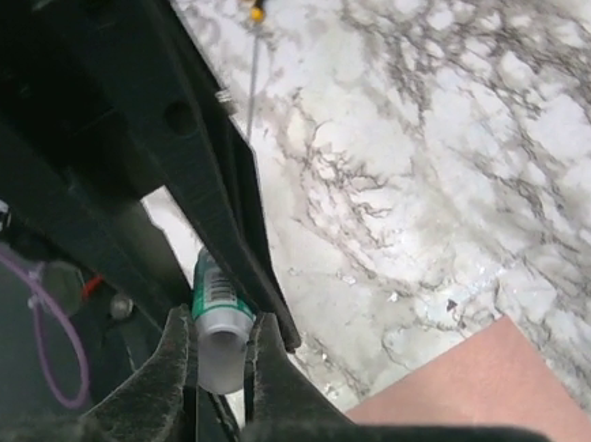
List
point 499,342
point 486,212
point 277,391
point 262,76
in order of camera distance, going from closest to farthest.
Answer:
point 277,391, point 499,342, point 486,212, point 262,76

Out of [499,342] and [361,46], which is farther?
[361,46]

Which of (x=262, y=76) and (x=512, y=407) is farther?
(x=262, y=76)

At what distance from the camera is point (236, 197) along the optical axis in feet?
0.554

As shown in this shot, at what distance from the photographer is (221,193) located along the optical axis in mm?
147

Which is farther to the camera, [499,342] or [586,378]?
[499,342]

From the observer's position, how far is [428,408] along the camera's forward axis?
1.322ft

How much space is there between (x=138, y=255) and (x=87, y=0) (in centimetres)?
6.9

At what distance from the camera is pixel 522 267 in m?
0.411

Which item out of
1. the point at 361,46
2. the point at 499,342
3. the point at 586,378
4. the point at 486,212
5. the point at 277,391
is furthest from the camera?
the point at 361,46

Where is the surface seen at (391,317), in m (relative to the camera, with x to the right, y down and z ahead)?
(0.078, 0.079, 0.439)

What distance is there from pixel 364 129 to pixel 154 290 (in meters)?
0.385

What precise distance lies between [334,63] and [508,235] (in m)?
0.245

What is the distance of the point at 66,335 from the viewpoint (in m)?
0.577

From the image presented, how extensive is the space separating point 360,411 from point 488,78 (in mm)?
301

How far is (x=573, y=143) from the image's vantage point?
0.427 m

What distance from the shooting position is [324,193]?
1.653 feet

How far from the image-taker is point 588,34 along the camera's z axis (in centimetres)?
45.1

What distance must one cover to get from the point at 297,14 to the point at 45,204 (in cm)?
50.8

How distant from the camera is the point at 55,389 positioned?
0.553 metres

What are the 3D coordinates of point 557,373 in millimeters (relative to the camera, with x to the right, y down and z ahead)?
(183, 107, 378)

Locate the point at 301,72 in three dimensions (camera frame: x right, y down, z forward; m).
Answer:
(0.005, -0.152, 0.562)

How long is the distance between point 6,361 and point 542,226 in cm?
58.9
